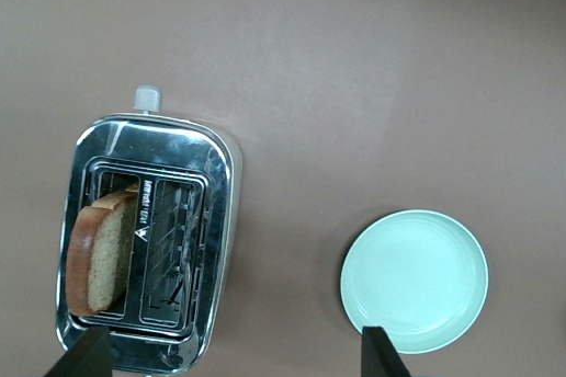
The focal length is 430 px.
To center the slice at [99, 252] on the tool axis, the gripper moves 5.2 in to the left and 0.9 in down.
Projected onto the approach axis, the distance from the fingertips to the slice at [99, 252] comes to 7.8 in.
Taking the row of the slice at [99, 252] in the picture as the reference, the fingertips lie below it.
